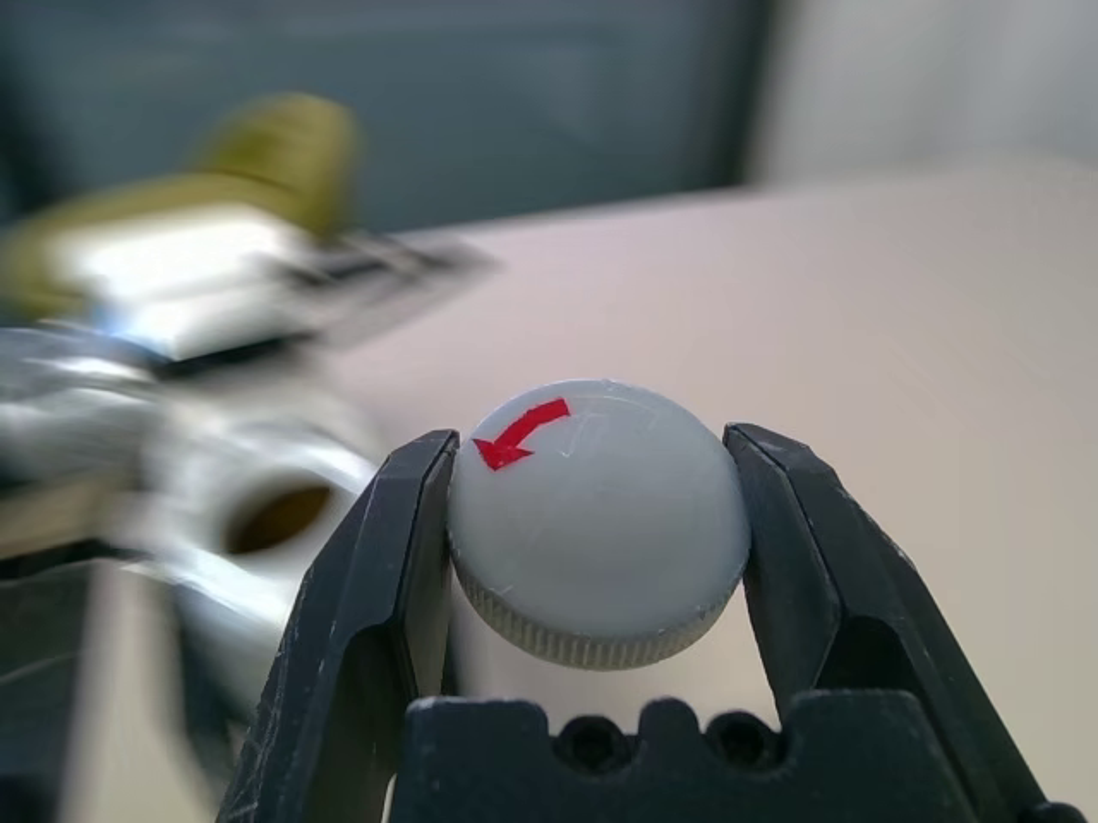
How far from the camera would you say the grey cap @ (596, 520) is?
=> It's about 10.9 cm away.
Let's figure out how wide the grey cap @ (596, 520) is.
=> I'd estimate 4.9 cm.
